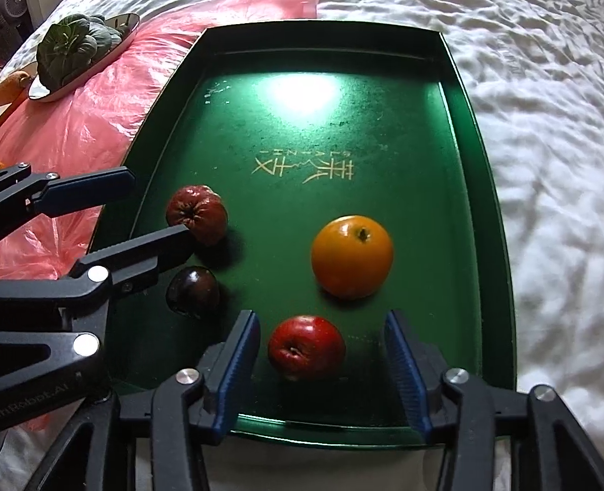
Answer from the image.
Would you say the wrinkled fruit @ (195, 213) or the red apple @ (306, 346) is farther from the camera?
The wrinkled fruit is further away.
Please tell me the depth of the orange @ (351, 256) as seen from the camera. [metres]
Depth: 0.127 m.
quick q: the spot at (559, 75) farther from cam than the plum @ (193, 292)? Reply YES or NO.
YES
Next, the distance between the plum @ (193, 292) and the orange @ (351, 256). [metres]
About 0.076 m apart.
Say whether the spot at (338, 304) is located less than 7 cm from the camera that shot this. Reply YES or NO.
NO
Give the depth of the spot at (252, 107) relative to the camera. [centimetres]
Approximately 21.7 cm.
